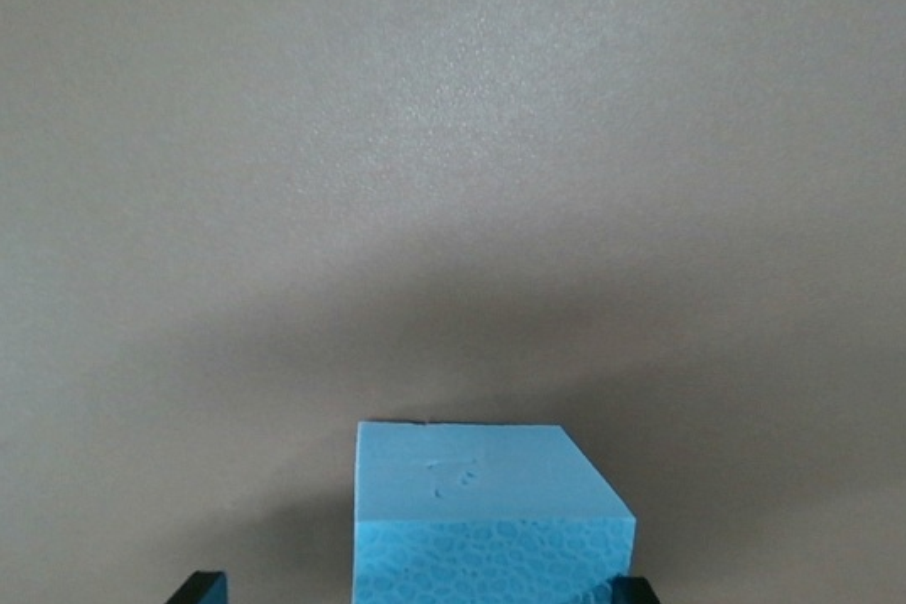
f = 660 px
The gap from the gripper tips to the sky-blue block near (496, 537) is around 3.7 cm.
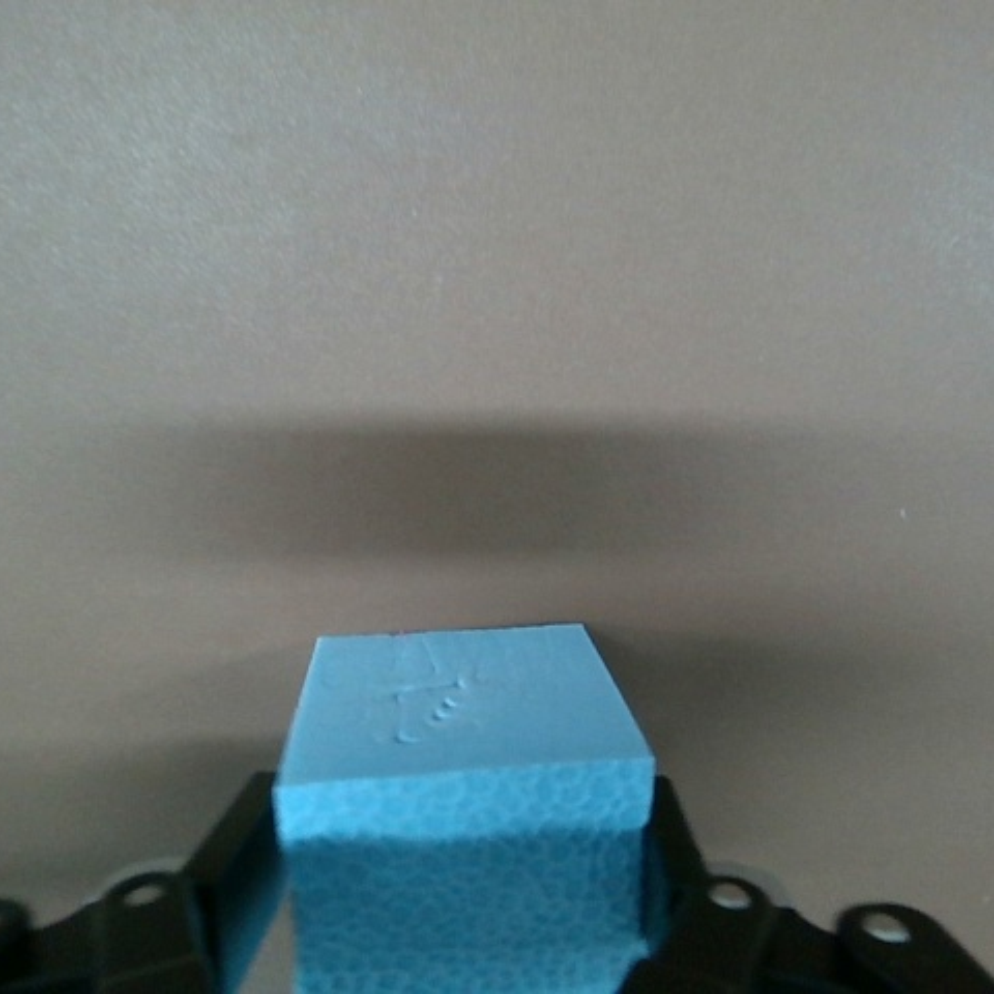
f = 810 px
The gap from the gripper tips to the blue block near (466, 777) is around 4.3 cm.
